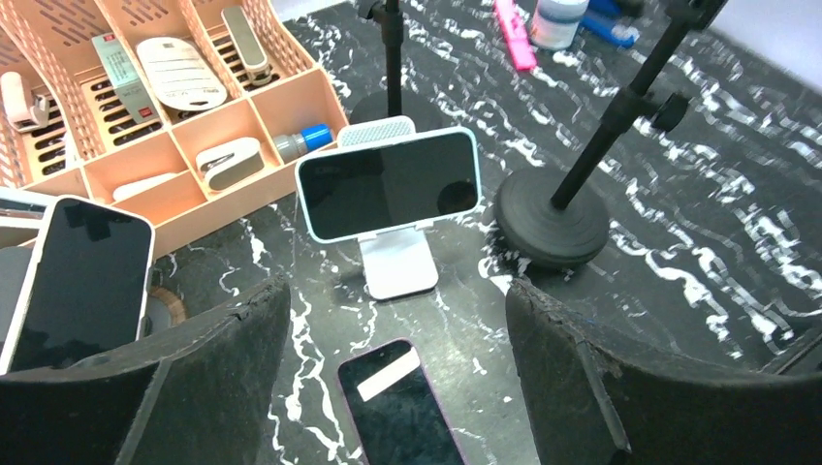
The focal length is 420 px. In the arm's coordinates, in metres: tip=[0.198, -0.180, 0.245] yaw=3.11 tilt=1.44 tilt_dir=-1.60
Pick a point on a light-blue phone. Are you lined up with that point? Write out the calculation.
Light-blue phone: pixel (389, 184)
Spot straight below the gripper: (396, 406)
Gap right in the picture ≈ -0.008 m
Gap up in the picture ≈ 0.158 m
Picture right, in the arm's axes = (cos(yaw), sin(yaw)) = (cos(3.11), sin(3.11)) = (-1.000, 0.032)
Picture up, in the arm's axes = (-sin(yaw), cos(yaw)) = (-0.032, -1.000)
Move = gap right × picture right + gap up × picture up = -0.008 × (-1.000, 0.032) + 0.158 × (-0.032, -1.000) = (0.003, -0.158) m
Target = tip + move = (0.198, -0.180) + (0.003, -0.158) = (0.201, -0.338) m
Distance to move = √(0.003² + (-0.158)²) = 0.158 m
Lined up (within 0.02 m)? 0.158 ≥ 0.02, so no
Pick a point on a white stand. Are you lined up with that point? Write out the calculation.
White stand: pixel (395, 266)
Spot straight below the gripper: (396, 406)
Gap right in the picture ≈ -0.002 m
Gap up in the picture ≈ 0.127 m
Picture right, in the arm's axes = (cos(yaw), sin(yaw)) = (cos(3.11), sin(3.11)) = (-1.000, 0.032)
Picture up, in the arm's axes = (-sin(yaw), cos(yaw)) = (-0.032, -1.000)
Move = gap right × picture right + gap up × picture up = -0.002 × (-1.000, 0.032) + 0.127 × (-0.032, -1.000) = (-0.002, -0.127) m
Target = tip + move = (0.198, -0.180) + (-0.002, -0.127) = (0.196, -0.307) m
Distance to move = √((-0.002)² + (-0.127)²) = 0.127 m
Lined up (within 0.02 m)? 0.127 ≥ 0.02, so no
